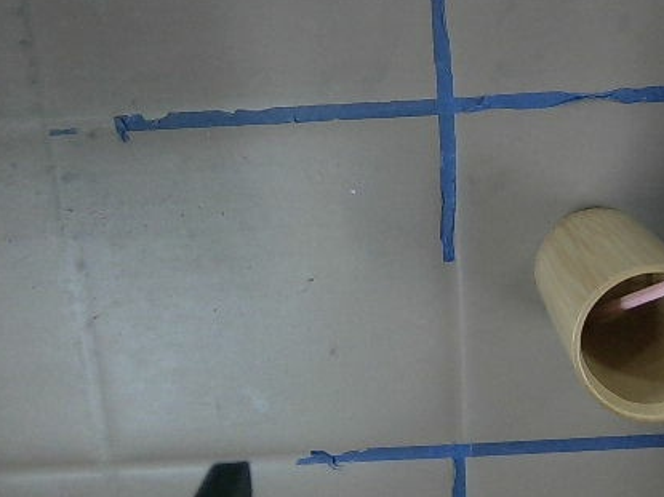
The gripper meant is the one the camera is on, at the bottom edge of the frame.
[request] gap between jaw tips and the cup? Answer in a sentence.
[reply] That's about 29.1 centimetres.
